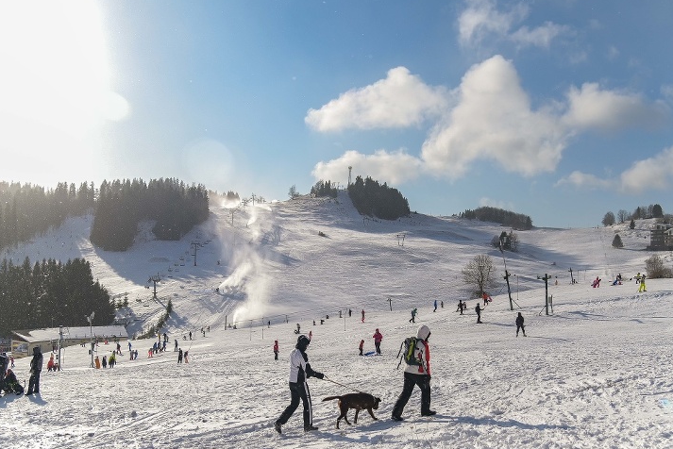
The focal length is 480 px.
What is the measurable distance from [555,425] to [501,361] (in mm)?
8883

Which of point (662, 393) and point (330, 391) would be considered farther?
point (330, 391)

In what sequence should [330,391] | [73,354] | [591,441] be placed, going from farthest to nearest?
[73,354]
[330,391]
[591,441]

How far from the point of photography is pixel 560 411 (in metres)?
8.14

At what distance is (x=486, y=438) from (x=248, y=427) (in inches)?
186

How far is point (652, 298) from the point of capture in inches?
1416

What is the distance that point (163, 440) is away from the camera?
8961 millimetres

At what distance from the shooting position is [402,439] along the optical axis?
730 cm

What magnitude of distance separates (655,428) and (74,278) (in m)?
87.9

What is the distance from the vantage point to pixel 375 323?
151 ft

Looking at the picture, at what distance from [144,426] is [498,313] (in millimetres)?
34957

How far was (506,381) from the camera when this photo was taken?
1177 cm

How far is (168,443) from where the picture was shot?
8.73 m

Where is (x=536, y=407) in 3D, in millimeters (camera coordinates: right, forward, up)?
(3670, 8701, -3364)

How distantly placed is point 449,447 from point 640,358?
31.5ft

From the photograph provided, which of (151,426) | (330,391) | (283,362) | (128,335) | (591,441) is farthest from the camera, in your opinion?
(128,335)

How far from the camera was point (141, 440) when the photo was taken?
361 inches

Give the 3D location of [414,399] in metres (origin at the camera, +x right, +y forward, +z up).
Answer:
(1.74, 10.55, -3.91)

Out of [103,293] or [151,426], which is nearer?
[151,426]

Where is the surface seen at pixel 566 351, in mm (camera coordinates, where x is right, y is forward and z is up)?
(8441, 17395, -4680)

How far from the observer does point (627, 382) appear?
9840 millimetres

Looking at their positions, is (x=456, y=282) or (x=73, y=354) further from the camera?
(x=456, y=282)

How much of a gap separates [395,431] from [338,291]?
68.5 meters
